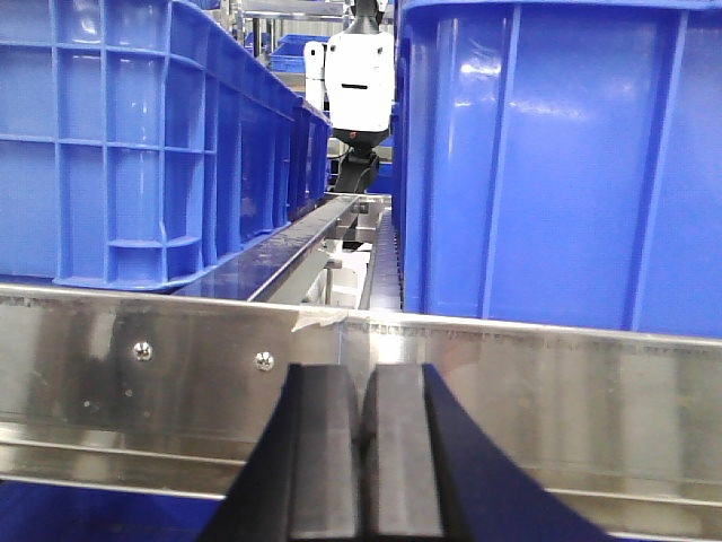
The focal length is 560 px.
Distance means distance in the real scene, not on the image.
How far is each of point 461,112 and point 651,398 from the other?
0.150 m

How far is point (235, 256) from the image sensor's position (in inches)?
16.15

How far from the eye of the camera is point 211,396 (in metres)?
0.257

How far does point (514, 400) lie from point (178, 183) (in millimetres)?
218

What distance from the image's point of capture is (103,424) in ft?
0.862

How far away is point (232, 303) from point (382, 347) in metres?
0.075

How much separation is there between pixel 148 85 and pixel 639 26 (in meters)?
0.234

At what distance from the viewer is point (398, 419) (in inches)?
3.66

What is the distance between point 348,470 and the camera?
0.266 feet

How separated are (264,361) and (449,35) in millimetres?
167

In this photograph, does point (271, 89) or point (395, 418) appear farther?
point (271, 89)

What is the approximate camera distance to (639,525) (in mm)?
251

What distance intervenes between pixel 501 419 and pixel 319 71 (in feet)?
6.611

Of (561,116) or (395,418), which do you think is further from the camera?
(561,116)

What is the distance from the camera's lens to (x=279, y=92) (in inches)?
21.78

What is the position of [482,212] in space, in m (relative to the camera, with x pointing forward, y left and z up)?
(0.263, -0.058, 0.020)

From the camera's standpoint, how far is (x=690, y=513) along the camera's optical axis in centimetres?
25.6

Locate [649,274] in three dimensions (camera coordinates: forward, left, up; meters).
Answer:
(0.262, -0.136, -0.010)

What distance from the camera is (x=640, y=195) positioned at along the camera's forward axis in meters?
0.255

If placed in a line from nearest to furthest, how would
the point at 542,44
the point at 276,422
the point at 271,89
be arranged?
the point at 276,422 < the point at 542,44 < the point at 271,89

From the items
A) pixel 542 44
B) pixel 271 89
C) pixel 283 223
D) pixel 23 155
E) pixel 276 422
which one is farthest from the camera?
pixel 283 223

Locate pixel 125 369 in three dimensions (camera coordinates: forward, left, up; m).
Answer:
(0.257, 0.109, -0.054)

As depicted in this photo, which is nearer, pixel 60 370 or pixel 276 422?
pixel 276 422
